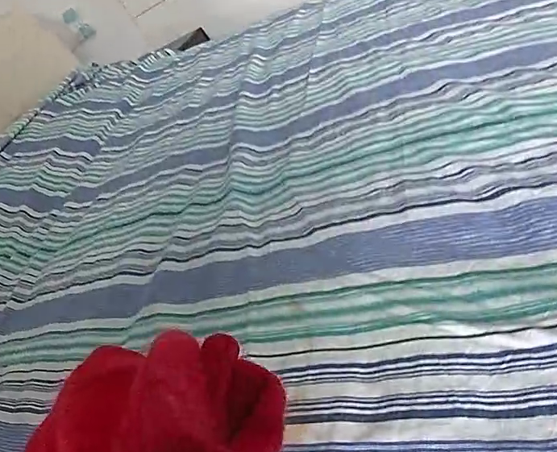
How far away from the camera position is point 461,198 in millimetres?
416

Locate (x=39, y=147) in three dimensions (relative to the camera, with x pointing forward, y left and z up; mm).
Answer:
(1167, 594, 225)

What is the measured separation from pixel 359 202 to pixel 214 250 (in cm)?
17.3

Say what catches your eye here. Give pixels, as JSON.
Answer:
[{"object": "red garment", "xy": [193, 427]}]

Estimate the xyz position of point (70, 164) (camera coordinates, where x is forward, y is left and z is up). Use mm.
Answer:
(1089, 474, 158)

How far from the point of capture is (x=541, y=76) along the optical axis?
0.496m

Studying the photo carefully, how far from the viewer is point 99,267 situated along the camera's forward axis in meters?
0.678

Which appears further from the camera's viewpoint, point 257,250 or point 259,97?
point 259,97

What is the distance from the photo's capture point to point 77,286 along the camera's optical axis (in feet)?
2.196

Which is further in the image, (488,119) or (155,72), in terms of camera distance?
(155,72)

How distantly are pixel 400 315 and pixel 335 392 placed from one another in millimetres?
74

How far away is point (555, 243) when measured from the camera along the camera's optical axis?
1.073ft

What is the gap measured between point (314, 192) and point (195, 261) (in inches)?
6.08

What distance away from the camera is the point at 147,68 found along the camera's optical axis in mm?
1497

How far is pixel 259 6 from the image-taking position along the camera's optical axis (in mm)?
2035

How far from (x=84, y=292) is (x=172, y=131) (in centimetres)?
43.2

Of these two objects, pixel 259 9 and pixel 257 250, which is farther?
pixel 259 9

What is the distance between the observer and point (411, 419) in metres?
0.286
